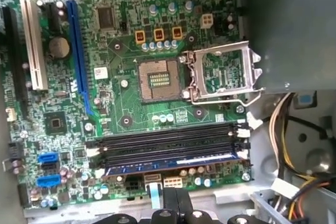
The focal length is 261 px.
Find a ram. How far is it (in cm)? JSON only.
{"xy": [173, 159], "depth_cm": 26.2}
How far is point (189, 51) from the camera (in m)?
0.256
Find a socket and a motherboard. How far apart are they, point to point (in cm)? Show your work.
Socket: pixel (159, 81), depth ≈ 26.2 cm
Motherboard: pixel (124, 95), depth ≈ 26.3 cm
Difference in the image plane ≈ 3.8 cm
Depth difference = 26.3 - 26.2 = 0.1 cm
Distance = √(difference in the image plane² + depth difference²) = √(3.8² + 0.1²) = 3.8 cm
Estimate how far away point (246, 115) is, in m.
0.270
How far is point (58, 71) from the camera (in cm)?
25.9
